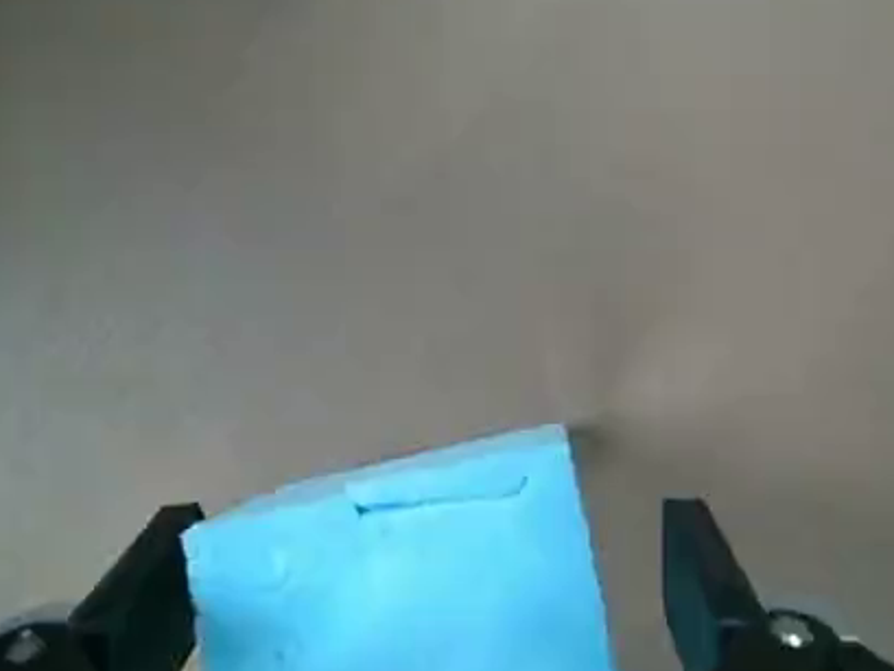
distance from fingertips to the blue foam block, in centimeters?
=> 3.4 cm
